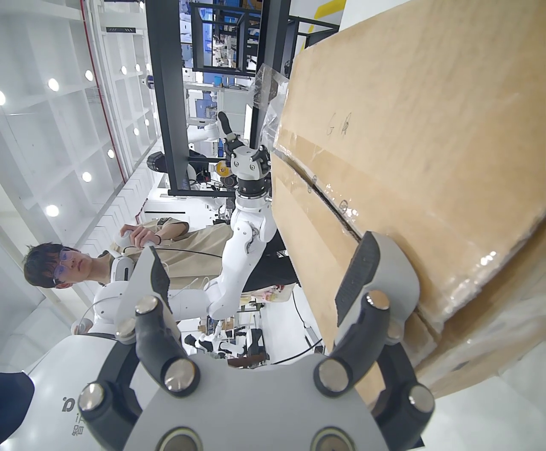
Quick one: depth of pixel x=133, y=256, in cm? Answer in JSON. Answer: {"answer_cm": 80.0}
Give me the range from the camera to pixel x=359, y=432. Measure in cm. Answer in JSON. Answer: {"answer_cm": 4.5}
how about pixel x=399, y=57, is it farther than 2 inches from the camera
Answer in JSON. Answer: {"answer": true}
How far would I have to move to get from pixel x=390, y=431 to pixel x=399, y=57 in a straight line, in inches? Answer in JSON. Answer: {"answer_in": 6.0}
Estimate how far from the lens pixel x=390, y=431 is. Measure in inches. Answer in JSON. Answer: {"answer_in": 2.1}
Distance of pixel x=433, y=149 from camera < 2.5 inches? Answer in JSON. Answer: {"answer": false}
